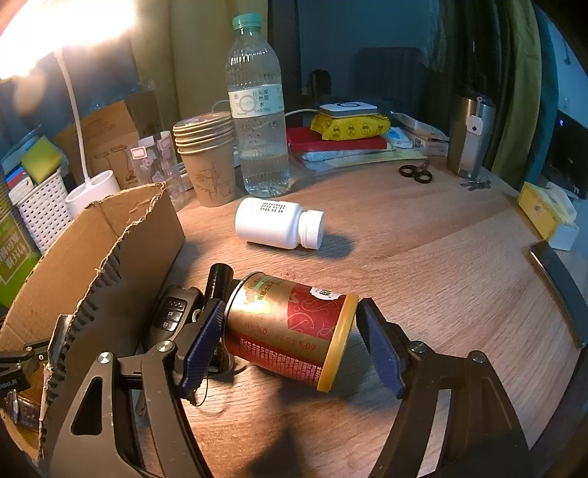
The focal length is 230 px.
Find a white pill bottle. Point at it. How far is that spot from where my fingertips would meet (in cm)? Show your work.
Where the fingertips would meet: pixel (292, 302), depth ≈ 12.9 cm
White pill bottle: pixel (282, 224), depth ≈ 18.7 cm
Forward = object depth - fingertip depth = 18.7 - 12.9 = 5.8 cm
Right of the fingertips ≈ -0.8 cm
Down from the fingertips ≈ -4.9 cm
Distance = sqrt(forward^2 + right^2 + down^2) = sqrt(5.8^2 + (-0.8)^2 + (-4.9)^2) = 7.6 cm
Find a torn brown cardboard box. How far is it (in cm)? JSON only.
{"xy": [113, 257], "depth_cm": 11.1}
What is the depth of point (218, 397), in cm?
11.2
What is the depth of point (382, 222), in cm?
23.6
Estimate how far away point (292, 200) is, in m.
0.278
